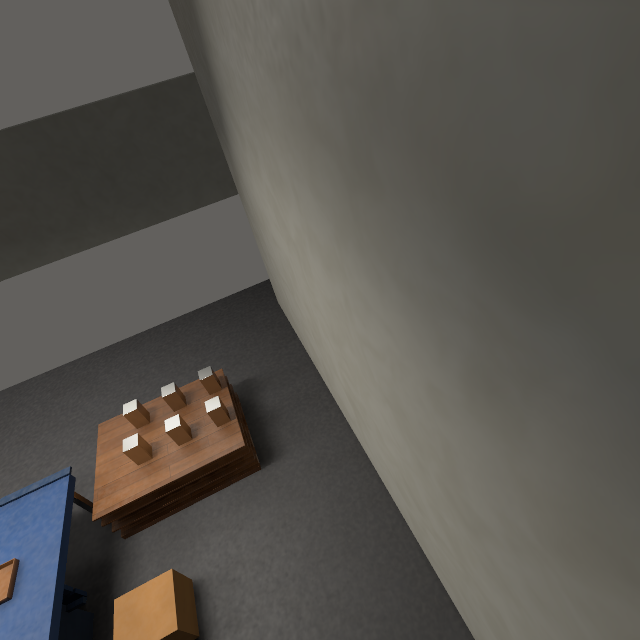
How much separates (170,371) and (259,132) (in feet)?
14.156

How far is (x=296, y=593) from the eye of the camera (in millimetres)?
3257

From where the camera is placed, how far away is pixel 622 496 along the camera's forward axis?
2.535 ft

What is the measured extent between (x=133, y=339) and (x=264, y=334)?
2511 mm

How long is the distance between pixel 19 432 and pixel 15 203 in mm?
6133

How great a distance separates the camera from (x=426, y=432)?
5.924 ft

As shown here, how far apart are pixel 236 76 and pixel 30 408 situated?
6.014 metres

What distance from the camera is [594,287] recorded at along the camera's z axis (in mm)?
630

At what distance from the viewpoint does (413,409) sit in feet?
6.052

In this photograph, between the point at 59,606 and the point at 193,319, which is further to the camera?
the point at 193,319

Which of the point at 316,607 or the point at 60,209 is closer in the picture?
the point at 316,607

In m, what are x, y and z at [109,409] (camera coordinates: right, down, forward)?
(-3.116, 1.325, 5.344)

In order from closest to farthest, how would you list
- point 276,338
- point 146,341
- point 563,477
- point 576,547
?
point 563,477, point 576,547, point 276,338, point 146,341

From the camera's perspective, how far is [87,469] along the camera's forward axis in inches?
183.38

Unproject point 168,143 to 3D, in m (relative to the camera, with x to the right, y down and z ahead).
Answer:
(-3.822, -4.453, 9.106)

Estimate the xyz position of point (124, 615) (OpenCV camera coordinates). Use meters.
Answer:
(-1.642, 2.482, 3.032)

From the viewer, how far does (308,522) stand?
3.670 m

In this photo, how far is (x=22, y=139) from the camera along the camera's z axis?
7.976 m

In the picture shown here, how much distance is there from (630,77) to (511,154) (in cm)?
21.5

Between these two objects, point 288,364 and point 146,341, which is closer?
point 288,364

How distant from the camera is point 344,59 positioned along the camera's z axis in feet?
3.511

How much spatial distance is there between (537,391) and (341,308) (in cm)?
154.1

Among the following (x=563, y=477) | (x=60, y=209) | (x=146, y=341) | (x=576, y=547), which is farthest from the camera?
(x=60, y=209)
